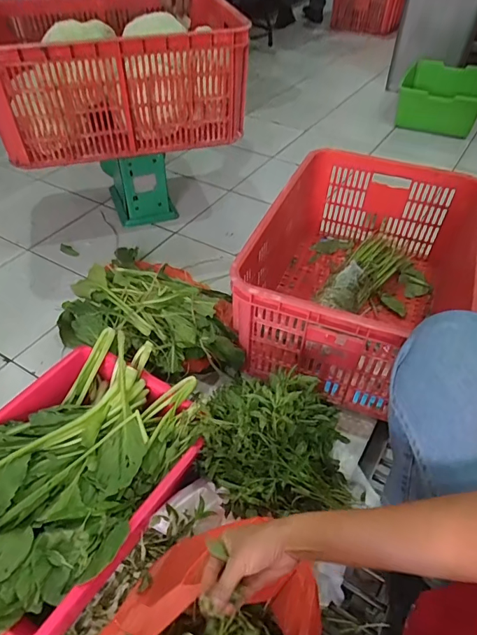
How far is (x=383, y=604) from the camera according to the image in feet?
2.035

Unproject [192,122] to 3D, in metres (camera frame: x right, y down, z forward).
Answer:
(-0.116, -0.487, 1.122)

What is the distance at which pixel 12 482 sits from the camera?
0.627 metres

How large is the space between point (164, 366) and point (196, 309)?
13.8 centimetres

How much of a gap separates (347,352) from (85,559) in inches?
21.01

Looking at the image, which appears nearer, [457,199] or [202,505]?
[202,505]

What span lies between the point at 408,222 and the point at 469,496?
950mm

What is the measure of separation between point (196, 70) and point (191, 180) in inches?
21.23

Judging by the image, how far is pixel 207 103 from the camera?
3.599 ft

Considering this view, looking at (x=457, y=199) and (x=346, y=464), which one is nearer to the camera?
(x=346, y=464)

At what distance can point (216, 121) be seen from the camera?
113.8 cm

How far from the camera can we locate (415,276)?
1.165 m

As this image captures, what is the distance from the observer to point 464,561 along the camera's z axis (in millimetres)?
358

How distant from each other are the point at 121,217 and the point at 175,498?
3.196 ft

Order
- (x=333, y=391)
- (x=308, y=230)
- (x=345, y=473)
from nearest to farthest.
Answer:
1. (x=345, y=473)
2. (x=333, y=391)
3. (x=308, y=230)

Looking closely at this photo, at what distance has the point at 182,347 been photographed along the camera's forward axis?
34.17 inches

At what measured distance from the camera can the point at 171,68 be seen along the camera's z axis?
1.008m

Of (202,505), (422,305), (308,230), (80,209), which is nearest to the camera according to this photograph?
(202,505)

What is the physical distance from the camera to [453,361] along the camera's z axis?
0.453m

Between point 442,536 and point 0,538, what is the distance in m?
0.554

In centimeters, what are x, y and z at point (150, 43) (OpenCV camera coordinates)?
(-18.5, -57.1, 94.9)

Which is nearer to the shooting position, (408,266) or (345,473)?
(345,473)

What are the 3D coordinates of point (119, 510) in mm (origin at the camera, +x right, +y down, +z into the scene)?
(-177, 288, 610)
